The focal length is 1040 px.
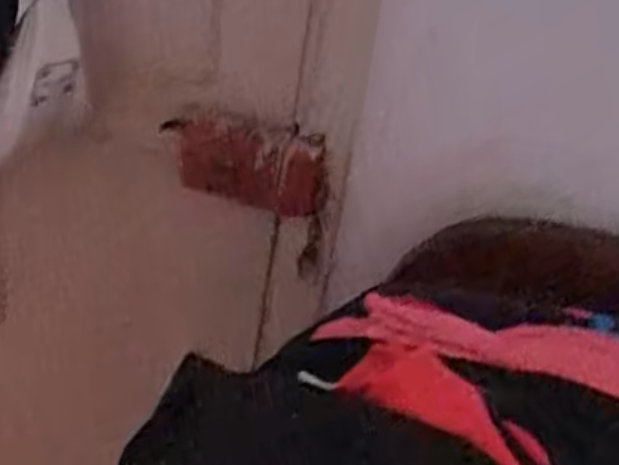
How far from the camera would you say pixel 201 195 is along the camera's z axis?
1.07 metres

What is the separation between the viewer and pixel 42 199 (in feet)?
3.75

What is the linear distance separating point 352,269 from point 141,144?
25.5cm

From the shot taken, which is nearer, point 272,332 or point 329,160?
point 329,160

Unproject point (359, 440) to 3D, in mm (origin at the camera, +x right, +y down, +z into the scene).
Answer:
(32, 132, 677)

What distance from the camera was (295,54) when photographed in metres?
1.02

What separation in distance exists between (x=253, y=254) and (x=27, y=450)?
1.00m

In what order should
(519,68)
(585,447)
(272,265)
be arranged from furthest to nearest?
(272,265), (519,68), (585,447)

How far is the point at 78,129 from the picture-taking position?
107.1 cm

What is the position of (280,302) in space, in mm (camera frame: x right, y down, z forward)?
(-32, 76, 1145)

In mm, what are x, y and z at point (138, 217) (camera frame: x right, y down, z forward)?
(-186, -16, 1124)

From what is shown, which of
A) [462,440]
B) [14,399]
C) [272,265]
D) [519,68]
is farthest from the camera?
[14,399]

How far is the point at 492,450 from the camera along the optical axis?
658 mm

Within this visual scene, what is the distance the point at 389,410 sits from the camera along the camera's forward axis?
0.67 metres

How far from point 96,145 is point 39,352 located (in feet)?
2.85

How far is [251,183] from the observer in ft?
3.43

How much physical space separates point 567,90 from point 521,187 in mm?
102

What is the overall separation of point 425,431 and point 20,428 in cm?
138.2

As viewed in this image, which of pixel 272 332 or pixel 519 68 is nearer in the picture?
pixel 519 68

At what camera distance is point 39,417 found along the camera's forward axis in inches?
75.15

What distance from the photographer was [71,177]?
3.636 ft

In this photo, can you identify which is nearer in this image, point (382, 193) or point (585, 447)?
point (585, 447)

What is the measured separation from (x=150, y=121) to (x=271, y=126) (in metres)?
0.13
